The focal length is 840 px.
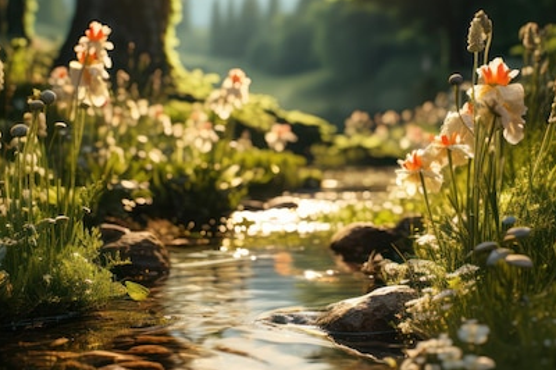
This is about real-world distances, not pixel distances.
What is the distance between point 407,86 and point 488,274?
44262mm

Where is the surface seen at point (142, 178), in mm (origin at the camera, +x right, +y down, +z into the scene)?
(-1594, -73, 9885)

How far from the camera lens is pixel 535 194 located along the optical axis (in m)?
5.79

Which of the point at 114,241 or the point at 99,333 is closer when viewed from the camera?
the point at 99,333

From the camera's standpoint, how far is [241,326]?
5348mm

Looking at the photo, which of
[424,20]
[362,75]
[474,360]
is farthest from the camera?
[362,75]

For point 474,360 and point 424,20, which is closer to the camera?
point 474,360

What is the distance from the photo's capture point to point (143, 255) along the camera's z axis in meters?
7.20

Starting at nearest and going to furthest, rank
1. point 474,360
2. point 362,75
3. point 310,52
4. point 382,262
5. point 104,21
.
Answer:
point 474,360 → point 382,262 → point 104,21 → point 362,75 → point 310,52

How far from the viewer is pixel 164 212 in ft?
33.3

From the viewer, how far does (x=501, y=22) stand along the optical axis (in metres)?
37.5

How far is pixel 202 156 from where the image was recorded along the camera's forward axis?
11619mm

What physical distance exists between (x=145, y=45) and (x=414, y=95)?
23.9m

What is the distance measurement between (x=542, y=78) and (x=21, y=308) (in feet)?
17.7

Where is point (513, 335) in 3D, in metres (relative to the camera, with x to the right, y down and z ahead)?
(1.09, 0.70, 3.85)

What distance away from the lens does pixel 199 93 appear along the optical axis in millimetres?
19450

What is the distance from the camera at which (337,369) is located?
446 cm

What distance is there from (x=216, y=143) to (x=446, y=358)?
9.33m

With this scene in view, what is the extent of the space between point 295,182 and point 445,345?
1141cm

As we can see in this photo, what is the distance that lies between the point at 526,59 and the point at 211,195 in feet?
13.6

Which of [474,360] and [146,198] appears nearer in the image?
[474,360]

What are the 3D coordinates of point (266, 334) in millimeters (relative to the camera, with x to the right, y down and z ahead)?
(-73, 923, 5156)

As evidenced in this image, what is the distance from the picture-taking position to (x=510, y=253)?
4538mm
